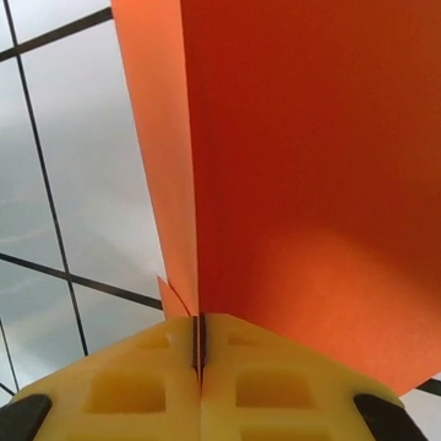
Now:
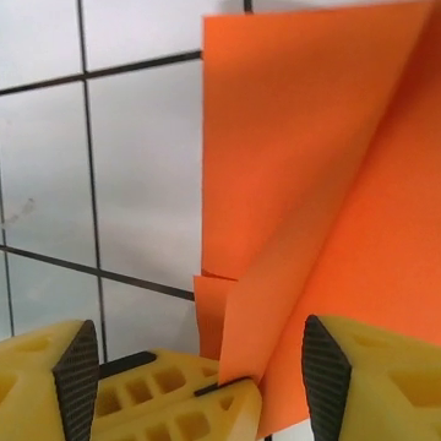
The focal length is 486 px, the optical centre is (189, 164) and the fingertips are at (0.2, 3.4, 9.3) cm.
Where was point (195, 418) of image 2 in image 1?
out of view
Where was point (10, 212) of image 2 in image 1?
out of view
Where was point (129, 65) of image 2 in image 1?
[56, 31]
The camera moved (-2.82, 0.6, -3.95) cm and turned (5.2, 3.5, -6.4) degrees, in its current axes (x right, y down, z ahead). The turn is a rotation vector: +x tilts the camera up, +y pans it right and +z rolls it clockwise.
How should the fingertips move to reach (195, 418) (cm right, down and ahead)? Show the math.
Same point in image 1: out of view, so can't triangulate
Depth by eye ~ 16.3 cm
Right of the camera = (x - centre x) * depth / focal length = (195 - 189) * 16.3 / 486 = 0.2 cm
Down from the camera = (y - centre y) * depth / focal length = (418 - 164) * 16.3 / 486 = 8.5 cm
From the fingertips = (right, down, depth) - fingertips = (0.2, 8.5, 16.3) - (0.2, 3.4, 9.3) = (0.0, 5.1, 7.0) cm
Between the fingers? no
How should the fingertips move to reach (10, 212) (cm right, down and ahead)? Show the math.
Same point in image 1: out of view, so can't triangulate
Depth by eye ~ 30.7 cm
Right of the camera = (x - centre x) * depth / focal length = (10 - 189) * 30.7 / 486 = -11.3 cm
Down from the camera = (y - centre y) * depth / focal length = (212 - 164) * 30.7 / 486 = 3.0 cm
From the fingertips = (right, down, depth) - fingertips = (-11.3, 3.0, 30.7) - (0.2, 3.4, 9.3) = (-11.5, -0.4, 21.4) cm
Between the fingers? no
